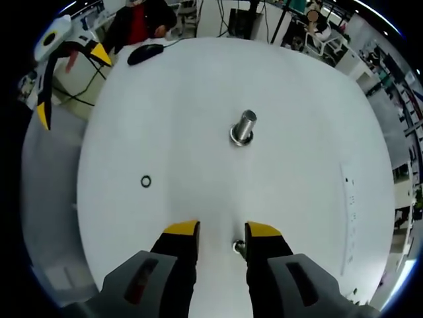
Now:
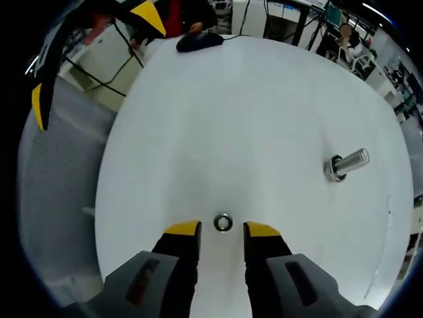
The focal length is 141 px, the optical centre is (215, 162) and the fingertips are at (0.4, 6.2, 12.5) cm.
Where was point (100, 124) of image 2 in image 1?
[76, 131]
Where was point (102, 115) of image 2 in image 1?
[77, 123]
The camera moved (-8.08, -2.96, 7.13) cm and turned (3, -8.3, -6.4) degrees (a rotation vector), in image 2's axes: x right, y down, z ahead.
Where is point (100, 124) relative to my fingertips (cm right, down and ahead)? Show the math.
Same point in image 1: (76, 131)
Lens distortion: too large to triangulate
Estimated depth ≈ 16.8 cm
Right of the camera ≈ -19.2 cm
Down from the camera ≈ -6.3 cm
From the fingertips = (right, down, depth) - fingertips = (-19.2, -6.3, 16.8) - (0.4, 6.2, 12.5) = (-19.6, -12.5, 4.3) cm
Is that point where the fingertips would close? no
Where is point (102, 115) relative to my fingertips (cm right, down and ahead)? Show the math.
Same point in image 1: (77, 123)
Lens distortion: too large to triangulate
Estimated depth ≈ 17.0 cm
Right of the camera ≈ -19.3 cm
Down from the camera ≈ -7.9 cm
From the fingertips = (right, down, depth) - fingertips = (-19.3, -7.9, 17.0) - (0.4, 6.2, 12.5) = (-19.7, -14.1, 4.5) cm
Is that point where the fingertips would close? no
